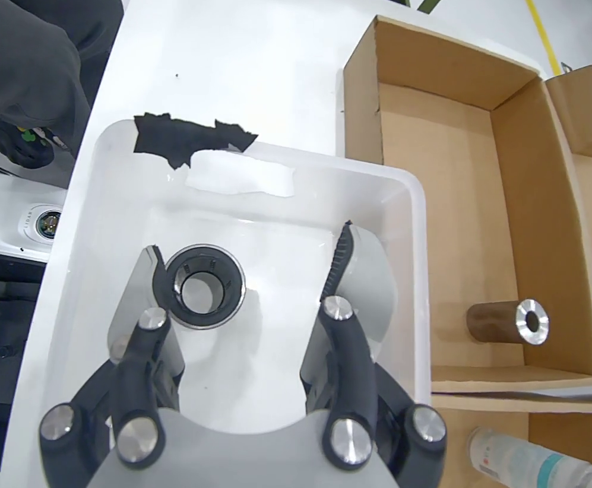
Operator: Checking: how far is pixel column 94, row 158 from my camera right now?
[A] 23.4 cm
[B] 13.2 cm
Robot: B
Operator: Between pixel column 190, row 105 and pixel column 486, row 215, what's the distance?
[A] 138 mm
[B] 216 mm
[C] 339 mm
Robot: C
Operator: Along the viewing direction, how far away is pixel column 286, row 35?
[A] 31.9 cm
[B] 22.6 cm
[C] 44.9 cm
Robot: A
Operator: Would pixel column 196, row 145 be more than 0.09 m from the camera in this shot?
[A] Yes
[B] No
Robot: A
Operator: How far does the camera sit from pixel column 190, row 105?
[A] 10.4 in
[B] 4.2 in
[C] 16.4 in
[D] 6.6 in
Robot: A
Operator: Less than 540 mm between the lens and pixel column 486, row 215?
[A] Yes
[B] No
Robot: A
